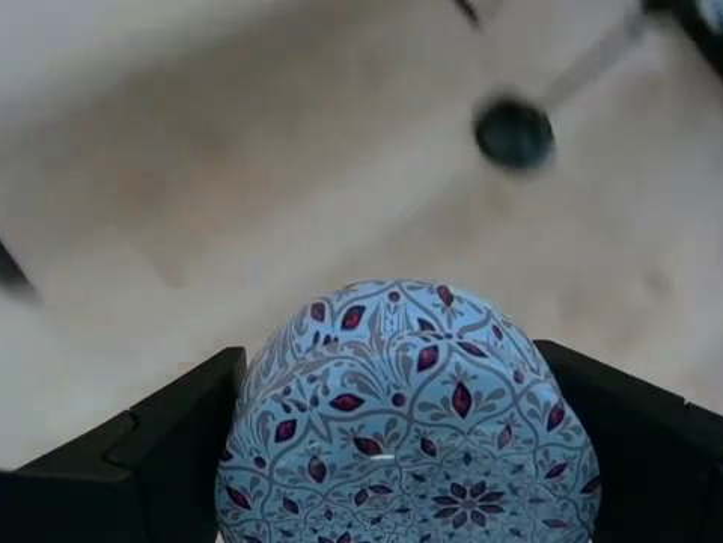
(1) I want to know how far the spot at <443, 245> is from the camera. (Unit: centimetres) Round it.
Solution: Approximately 37 cm.
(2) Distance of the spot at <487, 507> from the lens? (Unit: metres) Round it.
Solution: Approximately 0.07 m.
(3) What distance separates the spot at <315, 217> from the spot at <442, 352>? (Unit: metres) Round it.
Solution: Approximately 0.28 m.
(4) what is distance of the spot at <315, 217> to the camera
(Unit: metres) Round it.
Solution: Approximately 0.35 m.
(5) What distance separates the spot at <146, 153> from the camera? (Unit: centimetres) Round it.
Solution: Approximately 32 cm.
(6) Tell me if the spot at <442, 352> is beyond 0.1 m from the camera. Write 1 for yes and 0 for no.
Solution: 0
